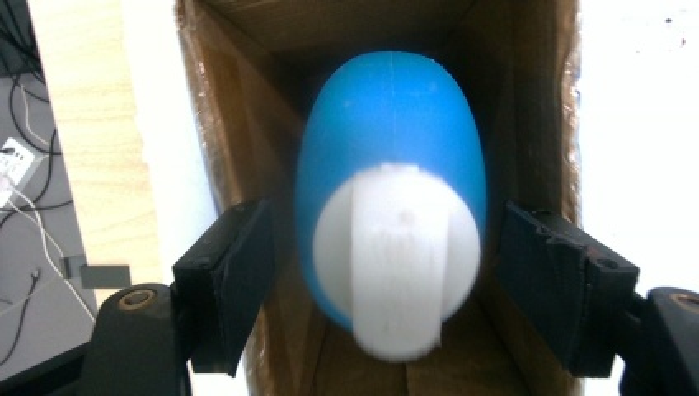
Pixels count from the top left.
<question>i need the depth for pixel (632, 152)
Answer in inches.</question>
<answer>9.7</answer>
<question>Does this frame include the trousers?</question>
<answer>No.</answer>
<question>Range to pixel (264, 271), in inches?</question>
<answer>3.5</answer>
